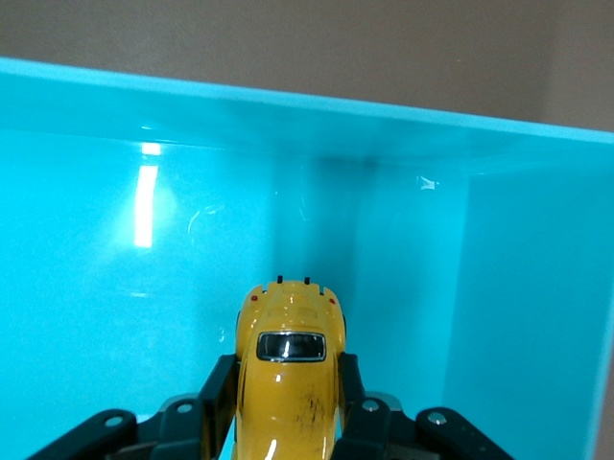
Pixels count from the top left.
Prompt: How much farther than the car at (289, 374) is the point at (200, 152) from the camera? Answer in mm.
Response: 75mm

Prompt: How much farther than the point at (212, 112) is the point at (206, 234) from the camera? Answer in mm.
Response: 83mm

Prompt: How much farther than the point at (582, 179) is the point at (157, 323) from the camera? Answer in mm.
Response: 59mm

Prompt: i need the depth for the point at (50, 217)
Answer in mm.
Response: 204mm

